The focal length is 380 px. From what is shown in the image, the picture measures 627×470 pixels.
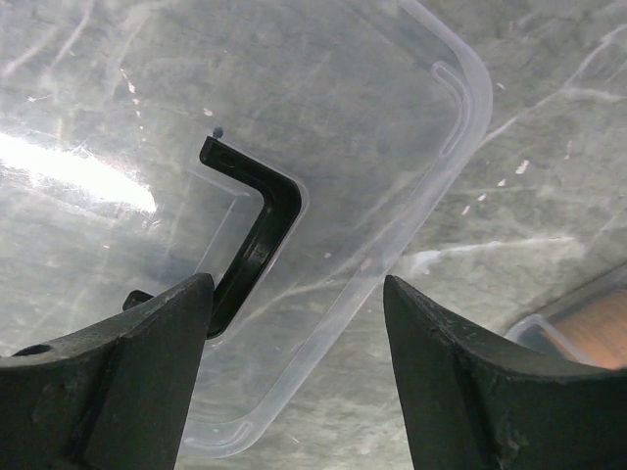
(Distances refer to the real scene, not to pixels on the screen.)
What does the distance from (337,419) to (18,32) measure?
23.1 centimetres

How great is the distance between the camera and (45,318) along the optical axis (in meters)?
0.17

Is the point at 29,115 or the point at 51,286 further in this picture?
the point at 51,286

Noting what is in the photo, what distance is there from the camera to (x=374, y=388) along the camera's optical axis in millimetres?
220

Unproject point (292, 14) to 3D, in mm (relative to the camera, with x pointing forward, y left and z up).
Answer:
(131, 7, 77)

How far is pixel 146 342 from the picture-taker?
9.1 cm

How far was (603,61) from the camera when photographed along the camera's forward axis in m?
0.15

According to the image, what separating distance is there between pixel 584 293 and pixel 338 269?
0.14m

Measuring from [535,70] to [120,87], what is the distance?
159 millimetres

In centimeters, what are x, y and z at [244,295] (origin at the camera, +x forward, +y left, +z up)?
(17.7, 3.1, -2.7)

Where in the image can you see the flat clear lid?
[372, 147]

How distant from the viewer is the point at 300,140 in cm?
15.1

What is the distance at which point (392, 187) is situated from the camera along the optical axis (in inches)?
6.53

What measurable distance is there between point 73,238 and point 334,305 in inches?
4.63

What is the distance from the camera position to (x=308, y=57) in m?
0.14

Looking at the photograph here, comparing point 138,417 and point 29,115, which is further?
point 29,115

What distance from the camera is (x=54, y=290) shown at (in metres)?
0.16

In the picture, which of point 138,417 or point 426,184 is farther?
point 426,184
